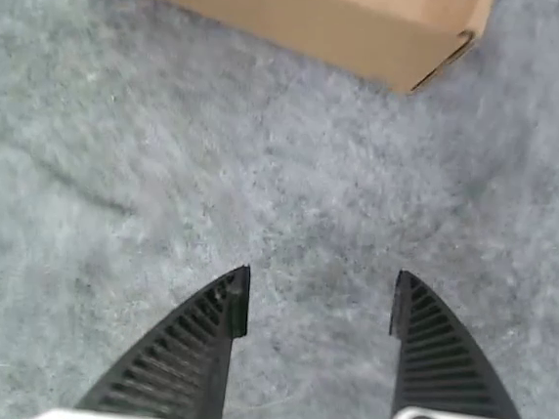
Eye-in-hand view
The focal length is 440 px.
Between the surface at 415,119 and the surface at 221,327, what's closest to the camera?
The surface at 415,119 and the surface at 221,327 differ in depth, and the closer of them is the surface at 221,327.
how far away is the surface at 187,201 from the camera in this shot
Use mm. A rough figure will do.
The z-distance from the camera to the surface at 187,201 is 173 mm.
Say the depth of the surface at 454,187. Use mm. A rough figure will do.
Looking through the camera, the surface at 454,187 is about 180 mm away.
How far back from the lens is the surface at 157,184 in mm? A rough figure will do.
From the look of it, the surface at 157,184 is 173 mm from the camera.
